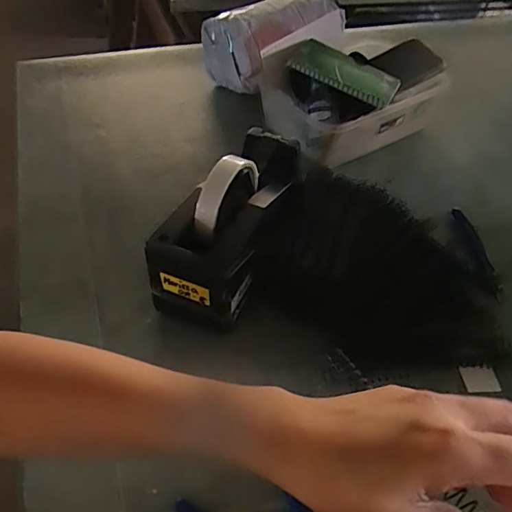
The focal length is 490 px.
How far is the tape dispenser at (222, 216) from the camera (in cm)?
46.9
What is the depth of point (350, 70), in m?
0.605
